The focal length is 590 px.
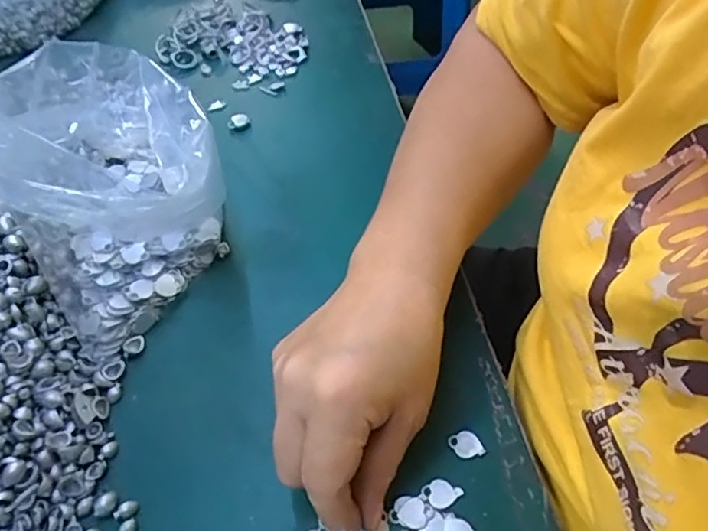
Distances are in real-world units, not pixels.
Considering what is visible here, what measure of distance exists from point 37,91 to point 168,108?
80mm

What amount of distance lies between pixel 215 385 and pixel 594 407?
0.198m

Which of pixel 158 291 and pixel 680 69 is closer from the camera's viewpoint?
pixel 680 69

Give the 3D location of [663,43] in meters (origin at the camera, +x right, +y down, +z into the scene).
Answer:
(0.105, -0.075, 0.201)

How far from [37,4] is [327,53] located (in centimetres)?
24.3

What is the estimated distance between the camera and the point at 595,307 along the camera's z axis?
0.762 feet

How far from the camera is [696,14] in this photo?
0.622 ft

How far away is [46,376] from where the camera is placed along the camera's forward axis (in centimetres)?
31.8

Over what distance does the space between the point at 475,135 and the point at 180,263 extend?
0.620ft

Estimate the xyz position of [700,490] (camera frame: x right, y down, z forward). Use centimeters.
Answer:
(10.6, 6.9, 17.9)

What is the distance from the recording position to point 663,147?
0.703 feet

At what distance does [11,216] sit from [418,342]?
256mm

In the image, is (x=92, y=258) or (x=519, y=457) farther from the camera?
(x=92, y=258)

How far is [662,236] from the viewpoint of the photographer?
21.0 cm

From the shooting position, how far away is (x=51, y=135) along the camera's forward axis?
370 millimetres

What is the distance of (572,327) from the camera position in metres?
0.250

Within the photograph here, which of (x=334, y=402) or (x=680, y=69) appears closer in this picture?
(x=680, y=69)

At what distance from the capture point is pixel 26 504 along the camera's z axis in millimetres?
277

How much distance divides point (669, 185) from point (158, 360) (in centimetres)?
27.0

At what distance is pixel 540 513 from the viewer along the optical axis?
28.0 centimetres

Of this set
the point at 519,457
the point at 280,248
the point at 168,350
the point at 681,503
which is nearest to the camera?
the point at 681,503

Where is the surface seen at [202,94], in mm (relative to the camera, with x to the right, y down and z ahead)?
(-120, -135, 466)

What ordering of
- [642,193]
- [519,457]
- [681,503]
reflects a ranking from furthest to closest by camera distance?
[519,457], [642,193], [681,503]
